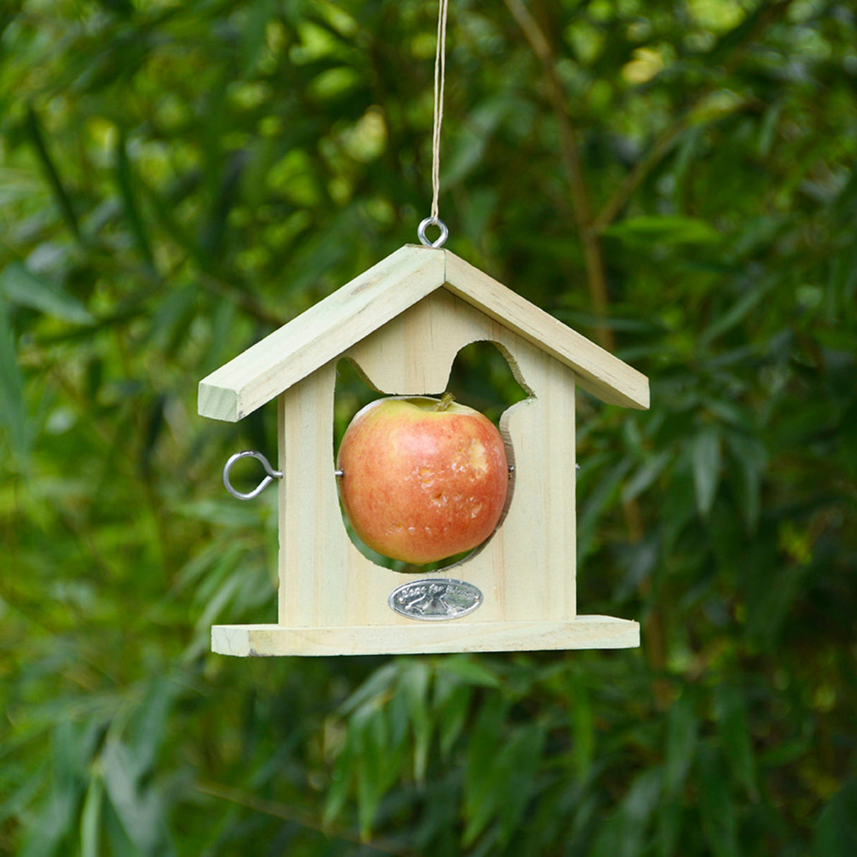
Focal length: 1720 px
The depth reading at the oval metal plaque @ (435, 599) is 71 cm.
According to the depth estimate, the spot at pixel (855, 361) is 101 cm from the camera.
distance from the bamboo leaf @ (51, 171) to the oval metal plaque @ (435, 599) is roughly 42 cm
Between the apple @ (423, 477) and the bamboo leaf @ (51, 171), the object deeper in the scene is the bamboo leaf.
